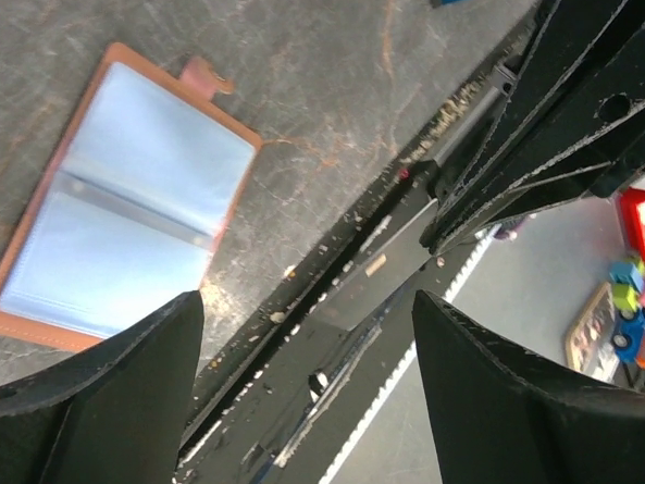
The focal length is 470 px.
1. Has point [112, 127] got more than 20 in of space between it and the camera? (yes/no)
no
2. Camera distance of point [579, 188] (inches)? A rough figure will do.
8 in
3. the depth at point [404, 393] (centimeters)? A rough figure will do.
43 cm
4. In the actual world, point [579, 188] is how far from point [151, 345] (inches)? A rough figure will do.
7 in
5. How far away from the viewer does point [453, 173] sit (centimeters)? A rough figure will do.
45 cm
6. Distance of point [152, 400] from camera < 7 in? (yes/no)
yes
